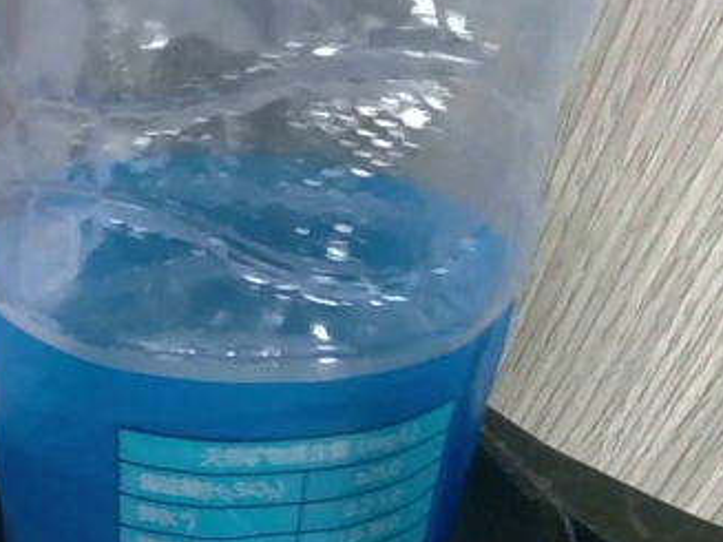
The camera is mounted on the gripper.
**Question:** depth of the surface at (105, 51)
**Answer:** 0.113 m.

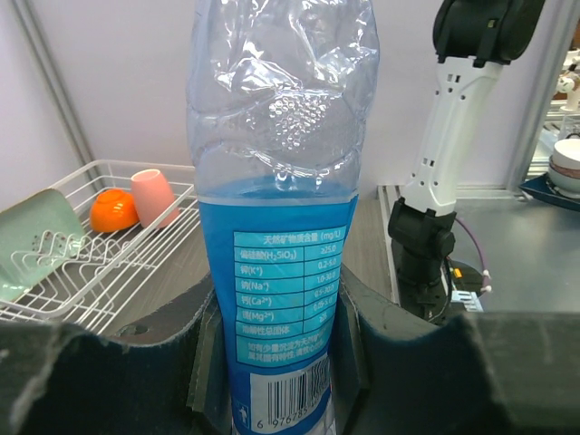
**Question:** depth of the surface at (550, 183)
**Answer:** 0.741 m.

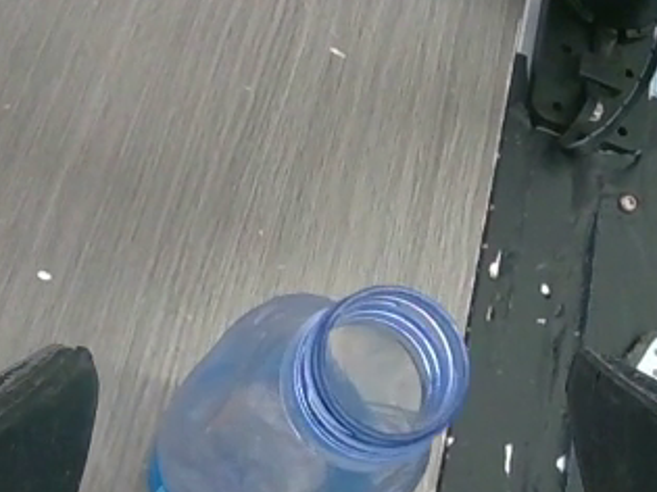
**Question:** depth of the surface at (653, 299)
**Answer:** 0.425 m.

